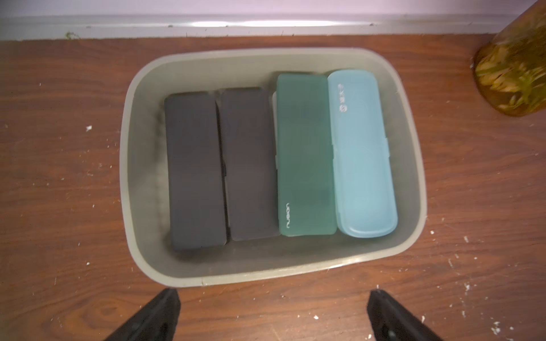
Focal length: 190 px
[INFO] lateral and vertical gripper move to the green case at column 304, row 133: Right 42 mm; up 25 mm
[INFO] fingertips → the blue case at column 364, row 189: 202 mm
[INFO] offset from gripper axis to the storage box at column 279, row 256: Right 9 mm; down 106 mm
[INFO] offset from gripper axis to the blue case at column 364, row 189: Right 122 mm; down 37 mm
